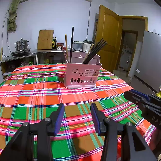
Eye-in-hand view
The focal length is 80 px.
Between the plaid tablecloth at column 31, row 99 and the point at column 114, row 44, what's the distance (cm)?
203 cm

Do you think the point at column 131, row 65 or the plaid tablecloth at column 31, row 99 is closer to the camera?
the plaid tablecloth at column 31, row 99

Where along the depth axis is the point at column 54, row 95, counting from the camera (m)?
0.26 m

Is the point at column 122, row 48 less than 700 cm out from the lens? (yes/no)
yes

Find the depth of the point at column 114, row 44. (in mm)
1663 mm

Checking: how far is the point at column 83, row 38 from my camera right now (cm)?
165 cm

